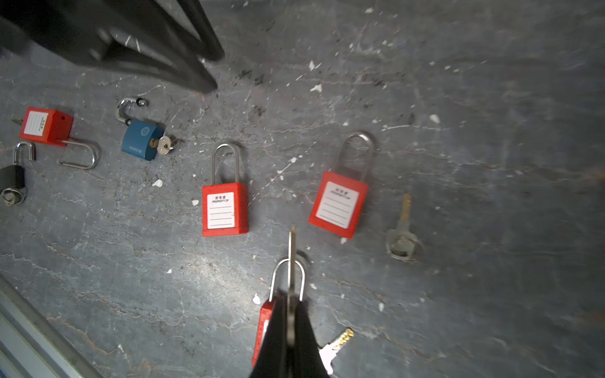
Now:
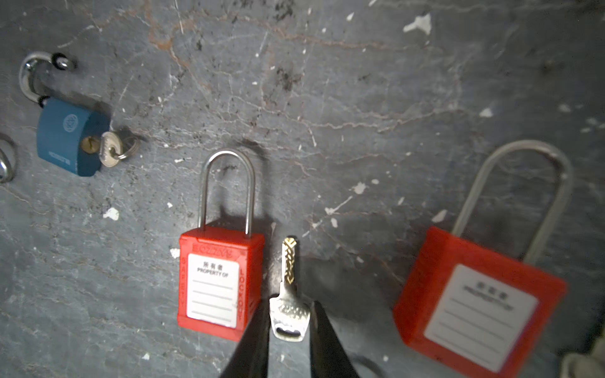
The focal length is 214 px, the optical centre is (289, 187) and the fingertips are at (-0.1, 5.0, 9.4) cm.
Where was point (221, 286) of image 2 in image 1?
[225, 206]
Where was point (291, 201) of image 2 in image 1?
[260, 168]
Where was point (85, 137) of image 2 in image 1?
[151, 139]
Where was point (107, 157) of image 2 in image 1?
[162, 149]
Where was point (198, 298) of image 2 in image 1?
[213, 217]
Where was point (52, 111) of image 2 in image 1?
[135, 126]
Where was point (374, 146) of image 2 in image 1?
[299, 139]
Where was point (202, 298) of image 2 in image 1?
[215, 216]
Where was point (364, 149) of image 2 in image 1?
[295, 141]
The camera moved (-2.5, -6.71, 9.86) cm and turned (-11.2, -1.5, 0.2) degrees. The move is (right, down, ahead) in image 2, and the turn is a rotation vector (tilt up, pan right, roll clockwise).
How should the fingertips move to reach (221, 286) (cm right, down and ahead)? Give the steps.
Match in image 1: (225, 206)
Lens distortion: small
With the camera's turn undone = (225, 206) rotated by (11.2, 1.5, -0.2) degrees = (231, 164)
Shift in y = 164 - 286 = -122 px
Pixels from centre = 164 - 187 = -23 px
Depth = (focal length × move down - pixels from centre × move ahead) / shift = (214 × (-6.71) - (-23) × 9.86) / (-122) = (-1435.94 - (-226.78)) / (-122) = -1209.16 / (-122) = 9.9 cm
Right of the camera ≈ -3.1 cm
Down from the camera ≈ 4.3 cm
Offset = (right, down, depth) - fingertips = (-3.1, 4.3, 9.9) - (-0.1, 5.0, 9.4) = (-3.0, -0.7, 0.5) cm
Between the fingers? maybe
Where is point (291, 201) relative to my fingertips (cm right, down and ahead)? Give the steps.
Match in image 1: (260, 168)
Lens distortion: small
With the camera's turn undone = (260, 168) rotated by (11.2, 1.5, -0.2) degrees = (265, 125)
Shift in y = 125 - 201 = -76 px
Pixels from centre = 125 - 187 = -62 px
Depth = (focal length × move down - pixels from centre × move ahead) / shift = (214 × (-6.71) - (-62) × 9.86) / (-76) = (-1435.94 - (-611.32)) / (-76) = -824.62 / (-76) = 10.9 cm
Right of the camera = (x - centre x) × depth / focal length = (291 - 289) × 10.9 / 214 = 0.1 cm
Down from the camera = (y - centre y) × depth / focal length = (201 - 187) × 10.9 / 214 = 0.7 cm
Offset = (right, down, depth) - fingertips = (0.1, 0.7, 10.9) - (-0.1, 5.0, 9.4) = (0.2, -4.3, 1.5) cm
Between the fingers? no
